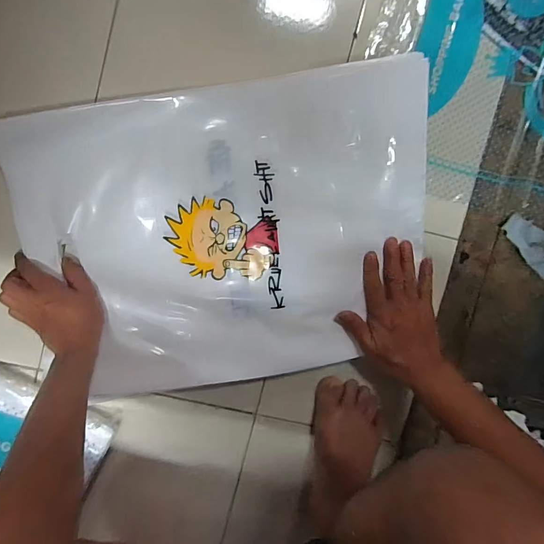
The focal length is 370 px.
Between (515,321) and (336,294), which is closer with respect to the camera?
(336,294)

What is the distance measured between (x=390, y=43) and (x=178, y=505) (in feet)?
2.265

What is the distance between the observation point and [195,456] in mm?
550

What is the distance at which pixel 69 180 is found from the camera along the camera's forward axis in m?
0.417

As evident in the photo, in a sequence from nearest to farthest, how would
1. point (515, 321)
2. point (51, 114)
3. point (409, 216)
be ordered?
point (51, 114)
point (409, 216)
point (515, 321)

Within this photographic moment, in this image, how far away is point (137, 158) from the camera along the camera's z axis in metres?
0.425

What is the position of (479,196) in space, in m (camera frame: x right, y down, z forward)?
(0.272, -0.107, 0.520)

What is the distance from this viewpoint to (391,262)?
1.624 feet

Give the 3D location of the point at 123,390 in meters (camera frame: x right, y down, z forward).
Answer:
(-0.191, 0.146, 0.473)

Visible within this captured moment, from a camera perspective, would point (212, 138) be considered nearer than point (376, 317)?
Yes

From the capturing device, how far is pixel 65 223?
0.428m

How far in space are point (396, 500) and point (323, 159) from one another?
0.327 meters

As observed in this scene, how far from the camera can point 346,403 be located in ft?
1.753

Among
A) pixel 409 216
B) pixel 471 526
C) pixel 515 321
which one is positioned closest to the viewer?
pixel 471 526

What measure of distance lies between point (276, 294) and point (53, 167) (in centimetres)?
31.1

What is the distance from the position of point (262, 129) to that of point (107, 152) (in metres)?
0.190

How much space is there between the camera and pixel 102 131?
1.337 feet

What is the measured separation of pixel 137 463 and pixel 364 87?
58.6 cm

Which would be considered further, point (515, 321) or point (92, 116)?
point (515, 321)

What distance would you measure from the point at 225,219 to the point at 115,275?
0.156 meters

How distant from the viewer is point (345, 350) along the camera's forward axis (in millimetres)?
494

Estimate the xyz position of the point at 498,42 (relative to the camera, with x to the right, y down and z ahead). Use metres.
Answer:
(0.290, -0.302, 0.482)

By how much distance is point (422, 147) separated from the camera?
44.1 cm
